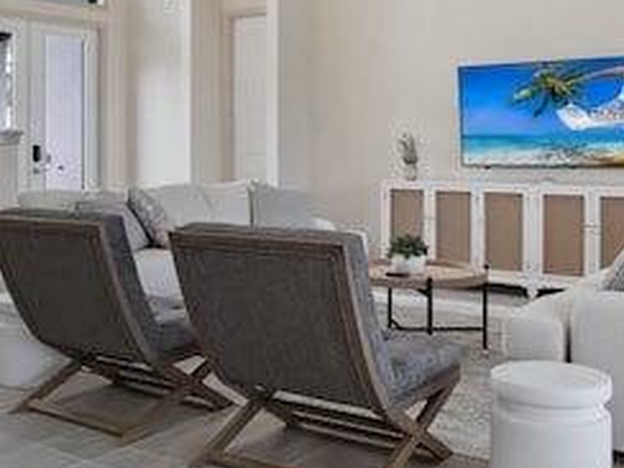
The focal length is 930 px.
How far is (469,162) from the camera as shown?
7.26 metres

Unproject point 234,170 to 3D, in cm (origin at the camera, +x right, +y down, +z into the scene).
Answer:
(-78, -64, 920)

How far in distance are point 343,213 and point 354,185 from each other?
0.87ft

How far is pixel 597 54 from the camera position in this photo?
6780mm

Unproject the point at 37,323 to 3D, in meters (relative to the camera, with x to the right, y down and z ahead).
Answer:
(-1.13, 0.36, 3.78)

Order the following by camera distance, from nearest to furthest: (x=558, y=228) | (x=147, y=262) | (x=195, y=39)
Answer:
1. (x=147, y=262)
2. (x=558, y=228)
3. (x=195, y=39)

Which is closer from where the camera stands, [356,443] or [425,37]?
[356,443]

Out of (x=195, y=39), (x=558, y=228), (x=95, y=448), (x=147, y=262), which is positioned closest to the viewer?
(x=95, y=448)

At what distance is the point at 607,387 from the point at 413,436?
630 mm

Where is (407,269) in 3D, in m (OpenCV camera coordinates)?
(0.50, 0.18, 5.04)

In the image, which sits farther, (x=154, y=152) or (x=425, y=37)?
(x=154, y=152)

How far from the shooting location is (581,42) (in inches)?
269

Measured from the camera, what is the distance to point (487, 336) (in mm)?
5438

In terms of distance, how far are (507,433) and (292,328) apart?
749 mm

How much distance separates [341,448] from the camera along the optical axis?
3.55 m

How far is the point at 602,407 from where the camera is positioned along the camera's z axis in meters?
3.03

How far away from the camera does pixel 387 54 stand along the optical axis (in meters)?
7.71

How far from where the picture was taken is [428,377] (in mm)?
3220

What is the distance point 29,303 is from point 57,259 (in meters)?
0.37

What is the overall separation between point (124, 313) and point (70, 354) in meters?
0.55

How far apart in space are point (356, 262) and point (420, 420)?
749 mm

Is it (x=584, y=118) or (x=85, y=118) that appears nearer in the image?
(x=584, y=118)

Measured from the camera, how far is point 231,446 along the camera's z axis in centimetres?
357
